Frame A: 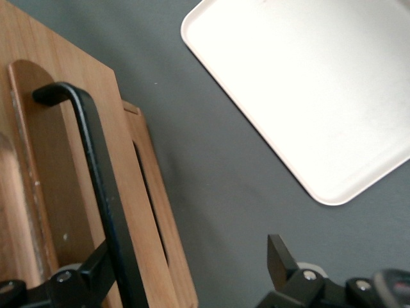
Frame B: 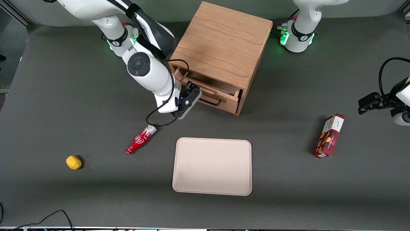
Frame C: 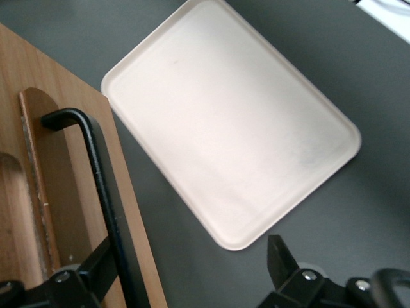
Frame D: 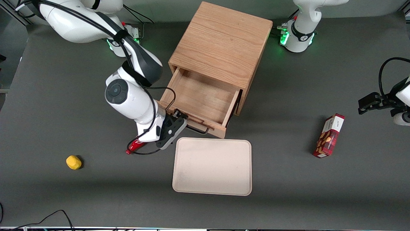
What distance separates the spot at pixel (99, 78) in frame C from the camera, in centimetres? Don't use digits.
forty-five centimetres

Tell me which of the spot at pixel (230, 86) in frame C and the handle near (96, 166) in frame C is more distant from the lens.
the spot at pixel (230, 86) in frame C

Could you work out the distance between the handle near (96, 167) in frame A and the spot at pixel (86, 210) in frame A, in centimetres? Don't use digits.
five centimetres

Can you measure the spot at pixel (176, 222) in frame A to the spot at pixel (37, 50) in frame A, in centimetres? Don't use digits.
thirty-one centimetres

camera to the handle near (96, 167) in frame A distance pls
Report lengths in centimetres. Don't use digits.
thirteen centimetres

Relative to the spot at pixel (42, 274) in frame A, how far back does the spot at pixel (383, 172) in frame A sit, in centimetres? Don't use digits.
twenty-two centimetres

